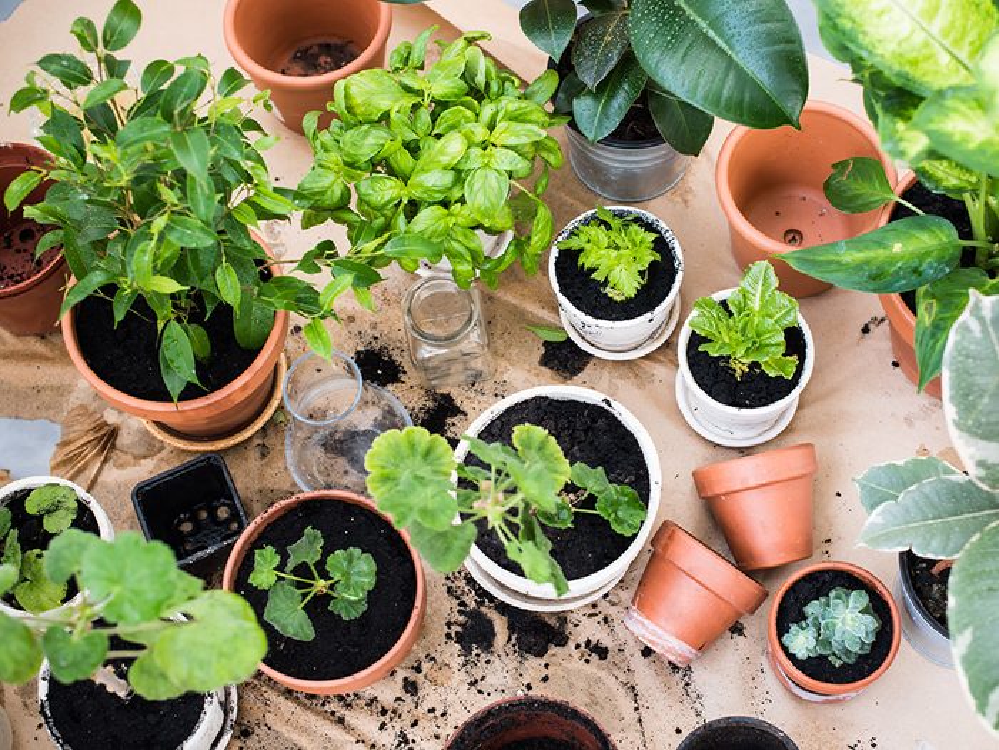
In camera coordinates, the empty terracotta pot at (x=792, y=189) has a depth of 144.7 cm.
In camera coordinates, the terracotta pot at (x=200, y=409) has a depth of 128.7 cm.
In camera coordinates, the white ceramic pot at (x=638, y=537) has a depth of 125.3 cm.
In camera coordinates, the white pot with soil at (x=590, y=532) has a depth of 126.9 cm.
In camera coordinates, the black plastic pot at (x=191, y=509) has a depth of 135.9 cm.
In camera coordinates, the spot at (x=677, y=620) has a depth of 127.6 cm.
